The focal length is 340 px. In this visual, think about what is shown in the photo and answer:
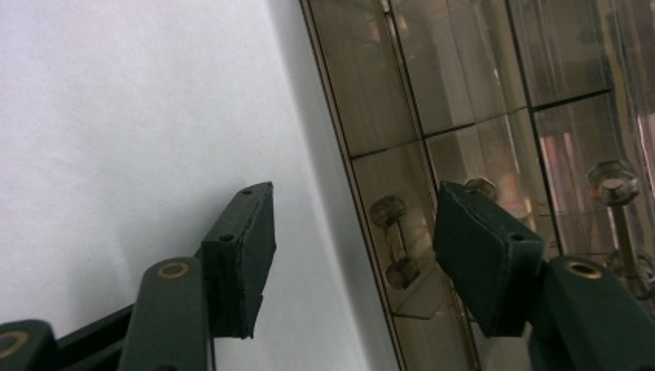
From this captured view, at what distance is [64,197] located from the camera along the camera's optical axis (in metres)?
0.072

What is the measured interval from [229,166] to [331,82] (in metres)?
0.061

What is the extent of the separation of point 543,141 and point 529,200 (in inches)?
0.73

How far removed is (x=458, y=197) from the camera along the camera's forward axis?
84 millimetres

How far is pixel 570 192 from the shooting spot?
0.096m

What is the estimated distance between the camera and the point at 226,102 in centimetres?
10.6

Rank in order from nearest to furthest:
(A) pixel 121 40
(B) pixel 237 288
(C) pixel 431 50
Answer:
(B) pixel 237 288, (A) pixel 121 40, (C) pixel 431 50

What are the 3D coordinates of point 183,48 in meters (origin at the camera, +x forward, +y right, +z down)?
(0.098, -0.042, -0.040)

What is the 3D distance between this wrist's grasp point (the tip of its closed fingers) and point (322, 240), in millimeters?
24

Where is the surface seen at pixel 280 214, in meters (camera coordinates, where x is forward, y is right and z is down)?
(0.115, -0.016, 0.010)

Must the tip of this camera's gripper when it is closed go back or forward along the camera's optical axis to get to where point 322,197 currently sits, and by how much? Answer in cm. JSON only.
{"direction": "forward", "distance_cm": 2.0}

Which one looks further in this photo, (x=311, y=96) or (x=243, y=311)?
(x=311, y=96)

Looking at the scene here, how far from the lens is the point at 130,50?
8.7cm

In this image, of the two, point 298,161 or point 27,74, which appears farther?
point 298,161

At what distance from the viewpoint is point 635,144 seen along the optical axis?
8.6 cm

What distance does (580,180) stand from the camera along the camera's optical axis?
0.310ft

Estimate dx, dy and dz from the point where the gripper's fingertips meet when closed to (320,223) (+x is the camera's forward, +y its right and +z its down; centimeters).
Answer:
(1.7, -1.1, 0.8)

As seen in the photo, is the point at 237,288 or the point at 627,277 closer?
the point at 237,288

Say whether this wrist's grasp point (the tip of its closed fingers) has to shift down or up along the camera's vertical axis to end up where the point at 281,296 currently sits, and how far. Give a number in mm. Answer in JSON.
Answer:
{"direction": "down", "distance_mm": 30}

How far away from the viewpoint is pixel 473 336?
0.127 metres

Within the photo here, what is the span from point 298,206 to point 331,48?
0.066 m

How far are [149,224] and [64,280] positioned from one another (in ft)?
0.066

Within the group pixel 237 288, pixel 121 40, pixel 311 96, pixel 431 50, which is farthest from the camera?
pixel 311 96

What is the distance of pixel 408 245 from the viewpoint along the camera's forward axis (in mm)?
132

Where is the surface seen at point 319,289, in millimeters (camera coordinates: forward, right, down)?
(124, -3, 39)

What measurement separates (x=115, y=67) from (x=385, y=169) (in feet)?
0.309
